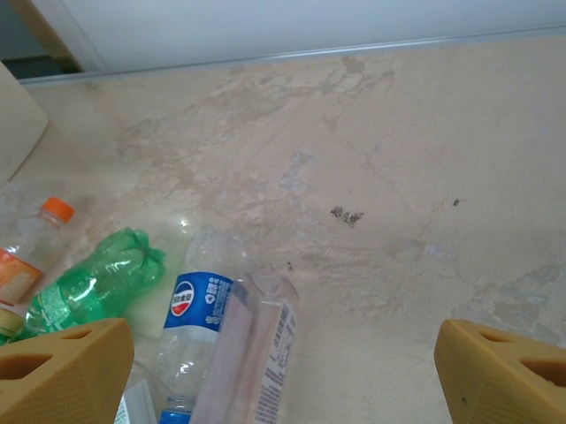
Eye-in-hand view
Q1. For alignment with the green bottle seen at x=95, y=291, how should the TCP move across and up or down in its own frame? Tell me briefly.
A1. Move 15.8 cm to the left and 11.8 cm down.

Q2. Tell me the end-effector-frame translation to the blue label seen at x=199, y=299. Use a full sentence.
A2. It's 6.3 cm to the left, 10.3 cm down and 13.1 cm forward in the gripper's frame.

